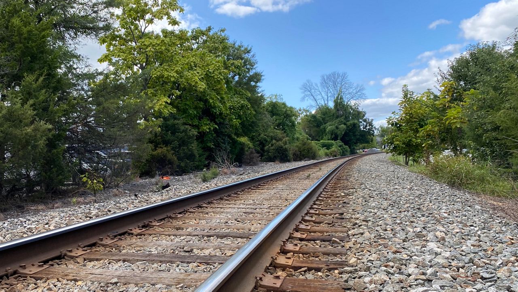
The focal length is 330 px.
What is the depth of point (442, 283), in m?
2.34
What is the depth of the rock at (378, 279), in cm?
247.7
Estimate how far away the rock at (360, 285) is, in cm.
237.9
